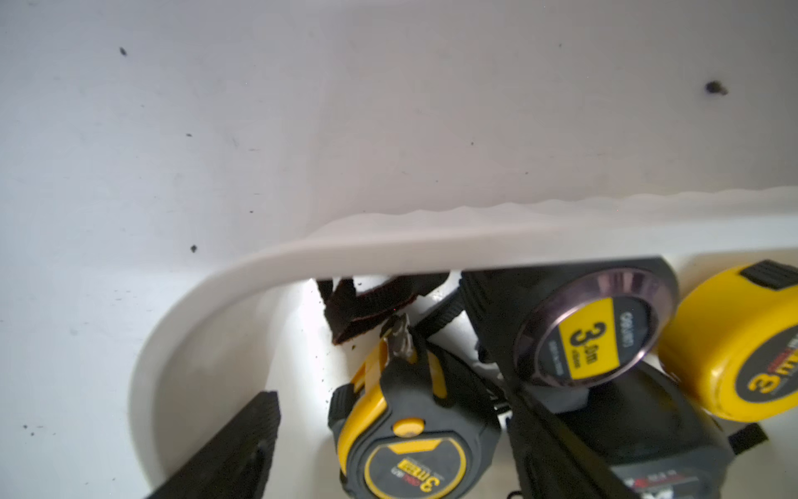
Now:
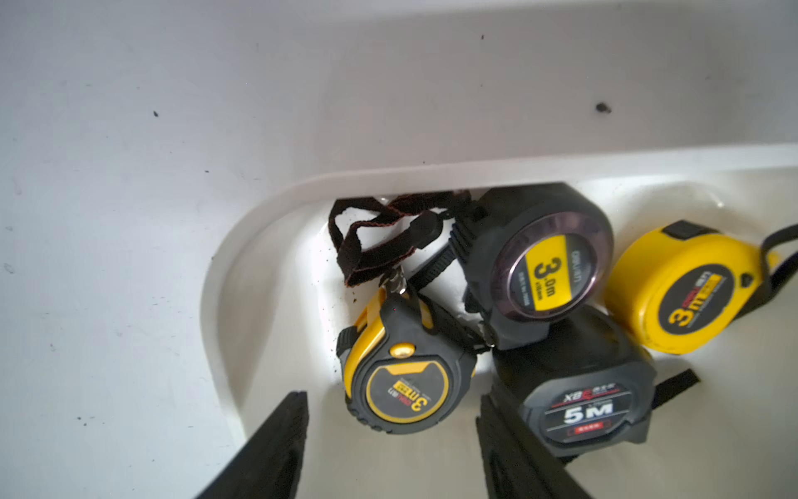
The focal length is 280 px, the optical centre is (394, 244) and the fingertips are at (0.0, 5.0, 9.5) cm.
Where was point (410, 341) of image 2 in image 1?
[418, 416]
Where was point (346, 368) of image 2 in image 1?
[340, 442]
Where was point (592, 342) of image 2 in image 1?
[644, 412]
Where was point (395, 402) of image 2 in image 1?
[401, 483]
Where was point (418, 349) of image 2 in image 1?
[428, 424]
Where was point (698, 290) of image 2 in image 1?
[789, 352]
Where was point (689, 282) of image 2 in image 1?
[781, 343]
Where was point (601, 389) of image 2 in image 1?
[659, 476]
